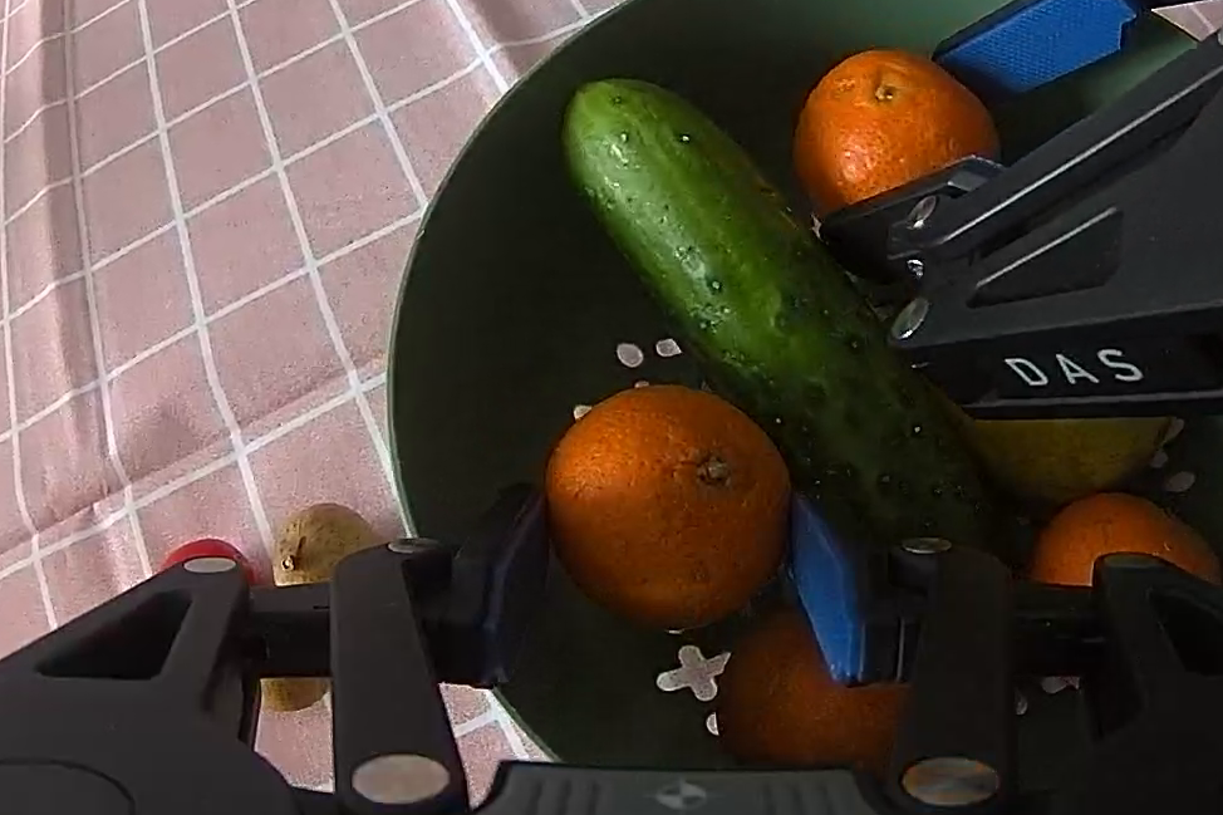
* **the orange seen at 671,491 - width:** 3.8 cm
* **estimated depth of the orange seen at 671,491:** 13.6 cm
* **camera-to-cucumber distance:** 17.2 cm
